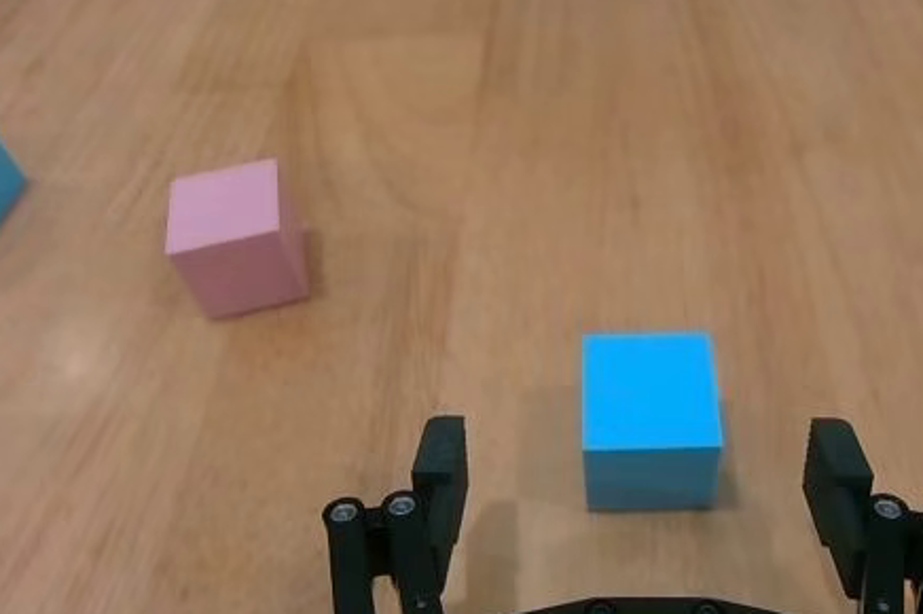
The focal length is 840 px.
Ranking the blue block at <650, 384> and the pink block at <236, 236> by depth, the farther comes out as the pink block.
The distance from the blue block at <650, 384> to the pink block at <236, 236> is 119 mm.
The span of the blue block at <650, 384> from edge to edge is 29 mm.
